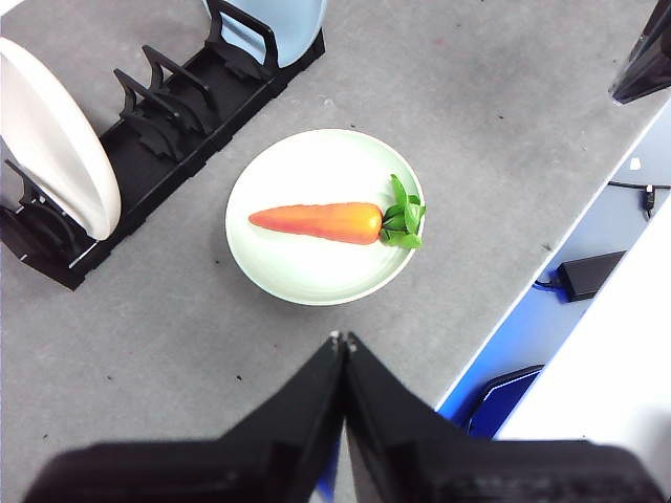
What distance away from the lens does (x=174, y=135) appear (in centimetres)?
53.8

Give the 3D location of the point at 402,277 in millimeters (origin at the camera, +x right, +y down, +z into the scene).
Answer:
(58, 25, 472)

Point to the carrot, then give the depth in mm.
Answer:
[320, 220], 472 mm

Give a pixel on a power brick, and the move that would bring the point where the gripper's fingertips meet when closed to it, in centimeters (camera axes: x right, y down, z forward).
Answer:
[586,276], offset (61.3, 3.3, 107.4)

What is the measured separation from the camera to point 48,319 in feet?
1.59

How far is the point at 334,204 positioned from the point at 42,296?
318 millimetres

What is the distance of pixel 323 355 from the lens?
11.3 centimetres

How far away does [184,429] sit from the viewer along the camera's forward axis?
431 millimetres

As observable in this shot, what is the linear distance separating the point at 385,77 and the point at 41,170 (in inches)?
15.72

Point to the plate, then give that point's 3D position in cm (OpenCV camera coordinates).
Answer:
(303, 274), at (-4.0, 2.2, 47.6)

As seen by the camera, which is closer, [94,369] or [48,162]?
[94,369]

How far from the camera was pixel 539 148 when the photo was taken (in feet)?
1.70

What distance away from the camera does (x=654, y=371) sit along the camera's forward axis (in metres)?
0.40

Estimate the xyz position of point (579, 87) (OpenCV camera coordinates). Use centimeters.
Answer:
(27.0, -18.9, 54.7)

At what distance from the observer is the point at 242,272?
489mm

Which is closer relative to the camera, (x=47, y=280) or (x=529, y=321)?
(x=47, y=280)

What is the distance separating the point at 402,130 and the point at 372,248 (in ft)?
0.51

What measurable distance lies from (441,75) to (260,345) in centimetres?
37.8

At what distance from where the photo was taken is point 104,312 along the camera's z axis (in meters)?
0.48

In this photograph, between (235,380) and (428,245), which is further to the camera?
(428,245)

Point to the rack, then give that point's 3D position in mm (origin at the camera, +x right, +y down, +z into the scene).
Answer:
(177,127), at (-184, -139, 531)
